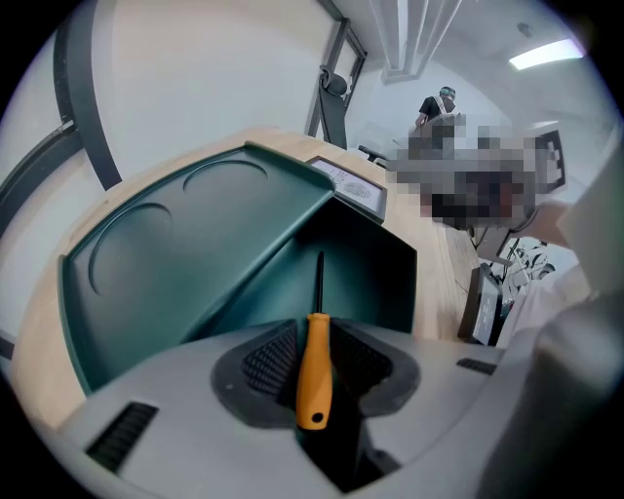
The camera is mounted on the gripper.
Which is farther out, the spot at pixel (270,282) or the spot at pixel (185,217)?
It would be the spot at pixel (270,282).
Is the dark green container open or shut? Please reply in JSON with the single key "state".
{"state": "open"}
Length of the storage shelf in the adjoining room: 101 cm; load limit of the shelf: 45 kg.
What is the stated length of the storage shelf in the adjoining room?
The stated length of the storage shelf is 101 cm.
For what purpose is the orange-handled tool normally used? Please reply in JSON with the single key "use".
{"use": "turning screws"}
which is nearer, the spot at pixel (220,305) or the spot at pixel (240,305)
It looks like the spot at pixel (220,305) is nearer.
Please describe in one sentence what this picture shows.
The picture shows a gripper with an orange-handled screwdriver at its jaws in front of a dark green container on a wooden table, with a person in the background of the room.
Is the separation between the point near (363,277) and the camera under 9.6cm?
no
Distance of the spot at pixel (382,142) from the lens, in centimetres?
I'd say 208.6cm.
